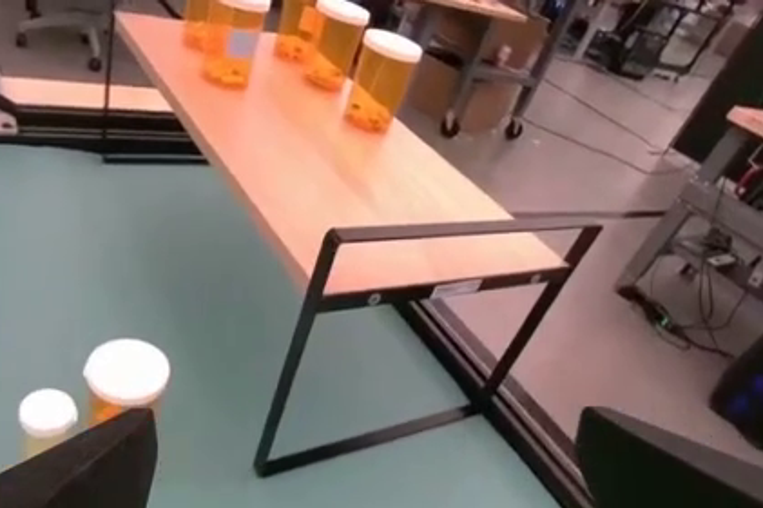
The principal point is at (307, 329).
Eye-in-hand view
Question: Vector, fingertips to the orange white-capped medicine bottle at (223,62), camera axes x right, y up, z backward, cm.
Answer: [-7.8, 22.8, -34.8]

